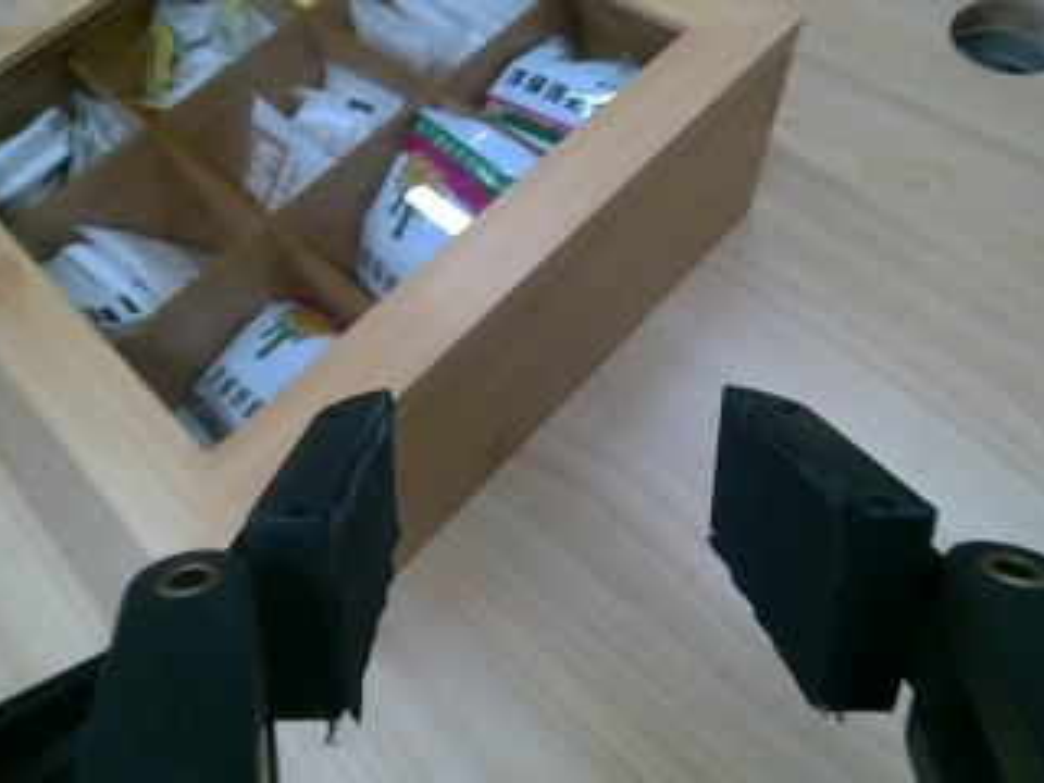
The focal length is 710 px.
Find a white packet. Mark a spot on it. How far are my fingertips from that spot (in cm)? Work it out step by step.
Where the fingertips would meet: pixel (554, 433), depth: about 11.2 cm
White packet: pixel (458, 164), depth: about 21.6 cm
Forward = object depth - fingertip depth = 21.6 - 11.2 = 10.4 cm
Right of the fingertips: about -2.1 cm
Down from the fingertips: about -7.6 cm
Distance = sqrt(forward^2 + right^2 + down^2) = sqrt(10.4^2 + (-2.1)^2 + (-7.6)^2) = 13.1 cm
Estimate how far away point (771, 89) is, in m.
0.22
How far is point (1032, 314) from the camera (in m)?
0.25
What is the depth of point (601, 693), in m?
0.21
